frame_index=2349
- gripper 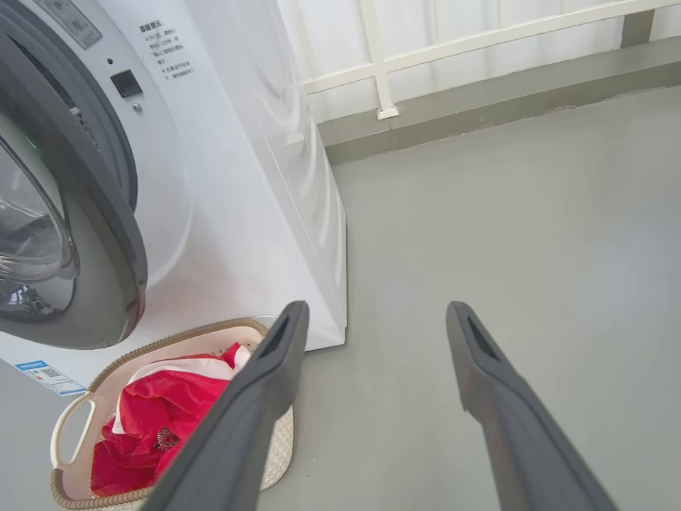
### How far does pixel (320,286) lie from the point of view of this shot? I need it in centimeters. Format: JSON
{"result_cm": 52.1}

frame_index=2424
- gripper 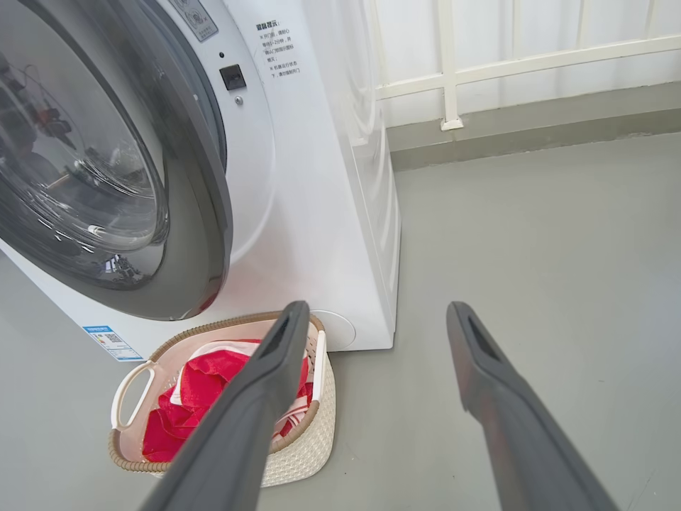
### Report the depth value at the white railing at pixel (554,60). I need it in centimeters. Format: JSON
{"result_cm": 104.8}

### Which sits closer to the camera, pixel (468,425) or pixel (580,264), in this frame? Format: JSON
{"result": "pixel (468,425)"}

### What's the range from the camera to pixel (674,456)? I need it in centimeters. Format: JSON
{"result_cm": 35.7}

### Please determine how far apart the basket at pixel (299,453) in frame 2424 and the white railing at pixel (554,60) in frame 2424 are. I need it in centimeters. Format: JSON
{"result_cm": 126.2}

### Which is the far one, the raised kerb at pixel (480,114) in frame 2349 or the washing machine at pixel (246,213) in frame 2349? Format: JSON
{"result": "raised kerb"}

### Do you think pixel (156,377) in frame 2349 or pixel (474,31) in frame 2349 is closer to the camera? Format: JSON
{"result": "pixel (156,377) in frame 2349"}

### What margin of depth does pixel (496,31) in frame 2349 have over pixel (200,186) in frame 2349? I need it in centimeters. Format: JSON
{"result_cm": 64.9}

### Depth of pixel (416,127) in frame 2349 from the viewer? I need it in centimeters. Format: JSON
{"result_cm": 114.8}

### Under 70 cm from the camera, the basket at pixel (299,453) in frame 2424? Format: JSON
{"result": true}

